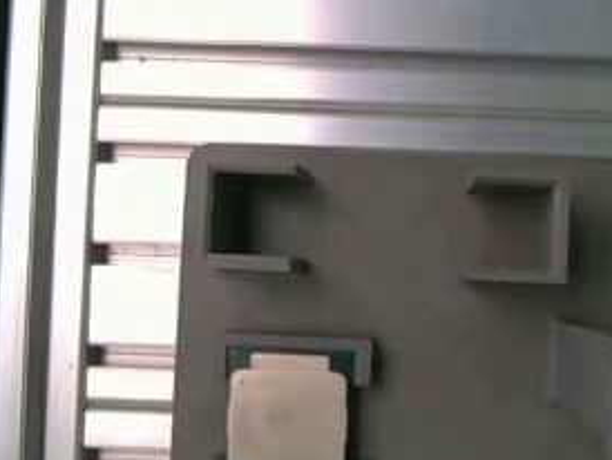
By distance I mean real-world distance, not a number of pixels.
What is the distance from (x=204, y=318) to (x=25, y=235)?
0.258 feet

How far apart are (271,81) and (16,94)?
0.100 meters

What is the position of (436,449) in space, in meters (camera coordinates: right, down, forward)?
(0.050, 0.084, 0.333)

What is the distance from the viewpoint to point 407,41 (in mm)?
347

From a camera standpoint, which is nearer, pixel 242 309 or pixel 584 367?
pixel 584 367

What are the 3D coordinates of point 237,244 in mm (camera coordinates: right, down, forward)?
(-25, 6, 337)

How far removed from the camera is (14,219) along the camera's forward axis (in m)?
0.360

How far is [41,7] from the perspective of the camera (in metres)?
0.362

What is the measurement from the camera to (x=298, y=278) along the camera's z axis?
1.122ft

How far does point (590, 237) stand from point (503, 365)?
0.059 metres

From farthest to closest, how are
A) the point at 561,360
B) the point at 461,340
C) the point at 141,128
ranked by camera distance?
the point at 141,128, the point at 461,340, the point at 561,360

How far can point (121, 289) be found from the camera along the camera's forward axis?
0.356 metres

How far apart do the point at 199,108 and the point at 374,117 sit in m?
0.069

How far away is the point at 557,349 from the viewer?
0.324m

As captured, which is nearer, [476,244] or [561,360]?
[561,360]

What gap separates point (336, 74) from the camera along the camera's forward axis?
350mm

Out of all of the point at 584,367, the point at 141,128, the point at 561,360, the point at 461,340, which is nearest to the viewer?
the point at 584,367

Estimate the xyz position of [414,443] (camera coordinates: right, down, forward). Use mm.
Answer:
(41, 81, 334)

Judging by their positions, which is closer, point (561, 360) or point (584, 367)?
point (584, 367)

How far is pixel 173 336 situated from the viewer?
353 mm

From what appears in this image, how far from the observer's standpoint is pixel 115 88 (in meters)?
0.360

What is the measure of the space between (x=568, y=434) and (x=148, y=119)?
0.668ft

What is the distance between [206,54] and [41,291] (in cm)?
11.4
